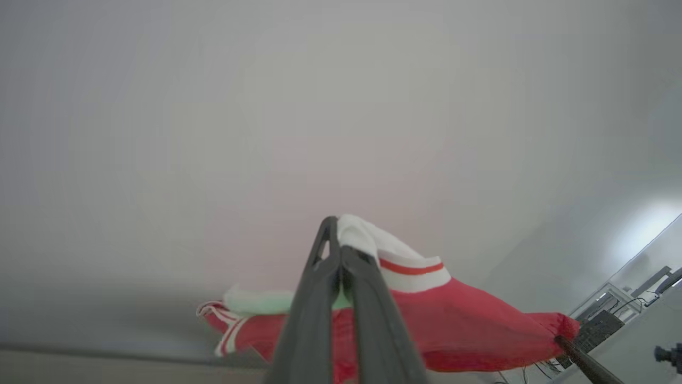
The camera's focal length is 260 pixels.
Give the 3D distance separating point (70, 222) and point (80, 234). 1.6 cm
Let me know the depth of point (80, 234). 25.7 cm
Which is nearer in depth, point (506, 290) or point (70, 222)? point (70, 222)
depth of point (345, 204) 33.9 cm
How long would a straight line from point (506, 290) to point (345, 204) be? 51.6 cm
